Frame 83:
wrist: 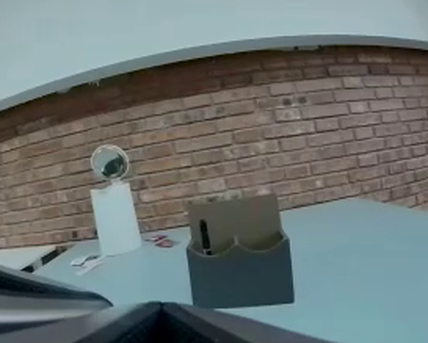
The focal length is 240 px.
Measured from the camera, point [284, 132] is 96.8 centimetres away.
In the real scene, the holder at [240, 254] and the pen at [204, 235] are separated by 6.1 centimetres, point to point.
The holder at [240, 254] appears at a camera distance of 34.6 centimetres.
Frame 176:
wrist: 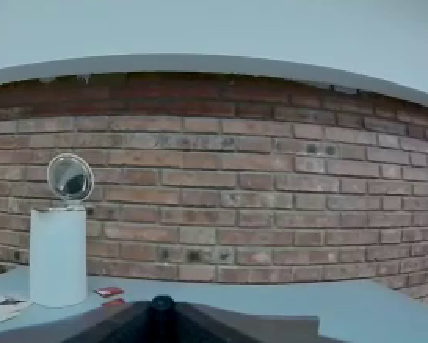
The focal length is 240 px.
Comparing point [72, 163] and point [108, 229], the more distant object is point [108, 229].
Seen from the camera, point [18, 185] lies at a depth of 62.5 centimetres.
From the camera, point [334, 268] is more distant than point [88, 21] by 13.2 centimetres.
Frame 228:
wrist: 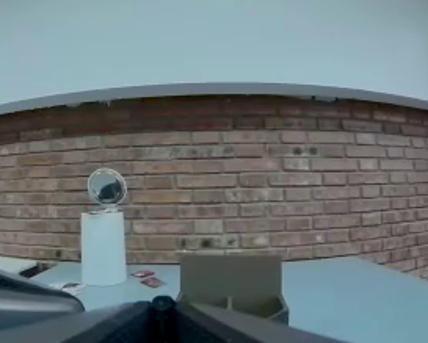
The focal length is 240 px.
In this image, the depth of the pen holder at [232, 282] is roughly 33.7 centimetres.
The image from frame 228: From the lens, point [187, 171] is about 89.3 centimetres away.
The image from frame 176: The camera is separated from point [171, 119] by 72.9 centimetres.
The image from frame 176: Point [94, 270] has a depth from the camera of 62.8 centimetres.
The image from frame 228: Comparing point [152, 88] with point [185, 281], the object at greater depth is point [152, 88].
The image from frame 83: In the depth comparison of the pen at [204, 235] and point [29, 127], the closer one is the pen at [204, 235].
